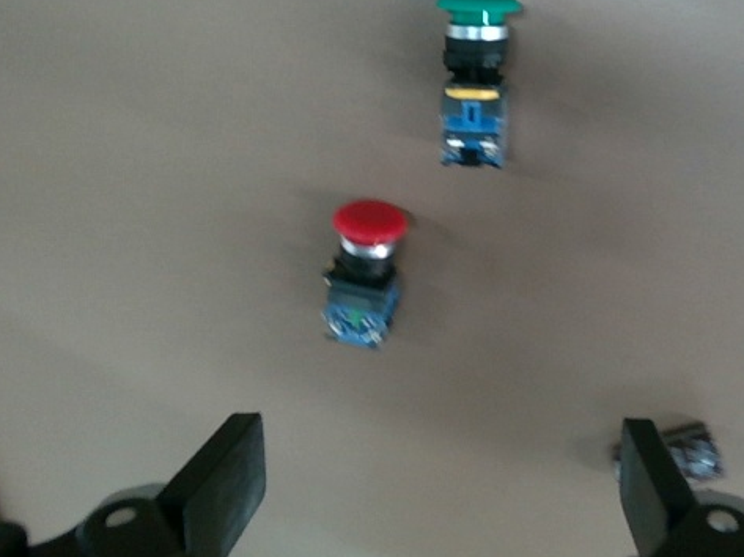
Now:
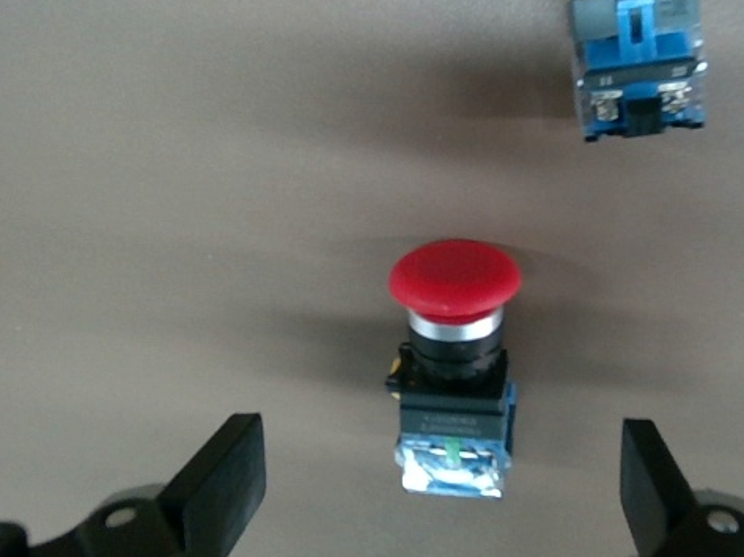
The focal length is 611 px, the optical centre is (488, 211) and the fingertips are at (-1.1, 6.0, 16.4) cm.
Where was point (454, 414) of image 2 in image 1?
[358, 296]
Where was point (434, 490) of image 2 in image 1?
[341, 339]
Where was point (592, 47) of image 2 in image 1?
[448, 119]
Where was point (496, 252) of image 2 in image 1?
[395, 212]
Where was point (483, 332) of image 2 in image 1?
[382, 255]
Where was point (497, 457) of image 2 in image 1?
[379, 325]
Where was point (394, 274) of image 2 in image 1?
[335, 215]
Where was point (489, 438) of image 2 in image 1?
[376, 313]
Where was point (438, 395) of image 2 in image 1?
[351, 284]
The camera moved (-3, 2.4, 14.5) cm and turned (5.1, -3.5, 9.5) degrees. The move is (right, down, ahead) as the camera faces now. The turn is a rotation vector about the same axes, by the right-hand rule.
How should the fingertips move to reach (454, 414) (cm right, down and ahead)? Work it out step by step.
Match in image 1: (358, 296)
Lens distortion: small
Corrected for the turn = (358, 296) rotated by (-5.1, 3.5, -9.5) degrees = (415, 368)
Shift in y = 368 − 414 = -46 px
Pixels from centre = 368 − 211 = 157 px
Depth = (focal length × move down − pixels from centre × move ahead) ÷ shift = (611 × 2.4 − 157 × 14.5) ÷ (-46) = (1466.4 − 2276.5) ÷ (-46) = -810.1 ÷ (-46) = 17.6 cm
Right of the camera = (x − centre x) × depth ÷ focal length = (454 − 488) × 17.6 ÷ 611 = -1.0 cm
Down from the camera = (y − centre y) × depth ÷ focal length = (414 − 211) × 17.6 ÷ 611 = 5.8 cm
From the fingertips = (right, down, depth) − fingertips = (-1.0, 5.8, 17.6) − (-1.1, 6.0, 16.4) = (0.1, -0.2, 1.2) cm
Between the fingers? maybe
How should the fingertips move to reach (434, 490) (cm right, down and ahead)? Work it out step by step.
Match in image 1: (341, 339)
Lens distortion: small
Corrected for the turn = (341, 339) rotated by (-5.1, 3.5, -9.5) degrees = (405, 415)
Shift in y = 415 − 490 = -75 px
Pixels from centre = 415 − 211 = 204 px
Depth = (focal length × move down − pixels from centre × move ahead) ÷ shift = (611 × 2.4 − 204 × 14.5) ÷ (-75) = (1466.4 − 2958) ÷ (-75) = -1491.6 ÷ (-75) = 19.9 cm
Right of the camera = (x − centre x) × depth ÷ focal length = (434 − 488) × 19.9 ÷ 611 = -1.8 cm
Down from the camera = (y − centre y) × depth ÷ focal length = (490 − 211) × 19.9 ÷ 611 = 9.1 cm
From the fingertips = (right, down, depth) − fingertips = (-1.8, 9.1, 19.9) − (-1.1, 6.0, 16.4) = (-0.7, 3.1, 3.5) cm
Between the fingers? no
